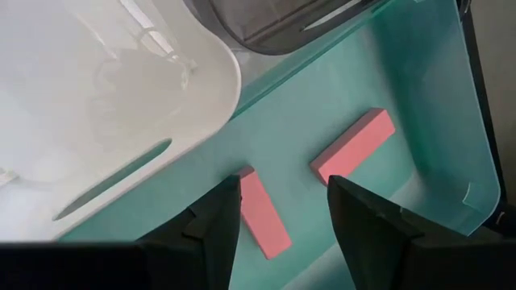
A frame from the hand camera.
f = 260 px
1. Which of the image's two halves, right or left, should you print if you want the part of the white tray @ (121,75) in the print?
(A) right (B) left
B
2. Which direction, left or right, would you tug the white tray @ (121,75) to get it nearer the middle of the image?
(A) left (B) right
B
